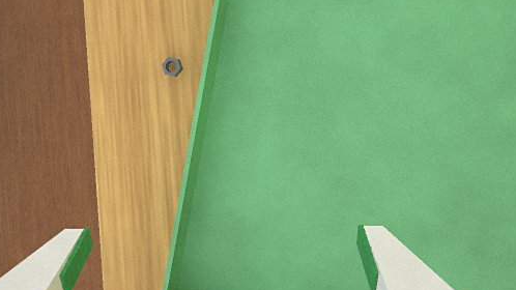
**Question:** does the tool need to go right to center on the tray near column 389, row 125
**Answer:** yes

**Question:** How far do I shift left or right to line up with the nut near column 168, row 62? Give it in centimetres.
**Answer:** 4.1 left

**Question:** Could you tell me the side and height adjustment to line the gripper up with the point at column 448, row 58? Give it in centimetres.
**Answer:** 10.7 right, 1.0 up

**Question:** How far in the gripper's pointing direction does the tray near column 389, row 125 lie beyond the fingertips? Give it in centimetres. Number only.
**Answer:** 11.6

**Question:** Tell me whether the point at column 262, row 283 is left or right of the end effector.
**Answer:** right

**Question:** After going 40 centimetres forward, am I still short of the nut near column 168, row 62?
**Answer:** no

